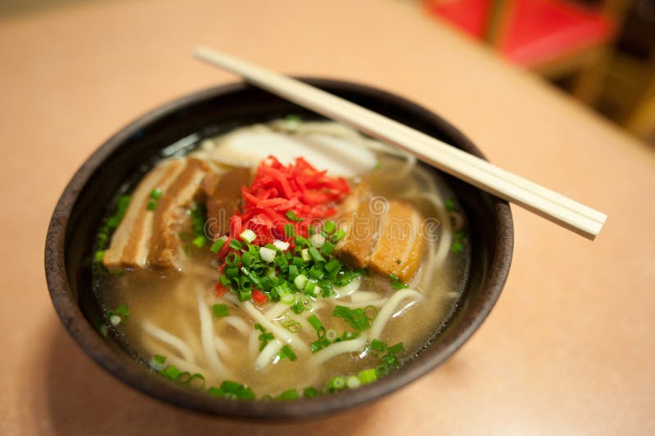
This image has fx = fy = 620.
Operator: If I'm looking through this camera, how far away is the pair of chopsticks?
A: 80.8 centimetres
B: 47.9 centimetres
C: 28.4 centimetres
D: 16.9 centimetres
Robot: C
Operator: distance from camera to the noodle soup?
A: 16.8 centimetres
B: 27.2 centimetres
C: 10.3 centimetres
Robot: B
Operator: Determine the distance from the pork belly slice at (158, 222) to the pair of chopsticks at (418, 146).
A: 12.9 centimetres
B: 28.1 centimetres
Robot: A
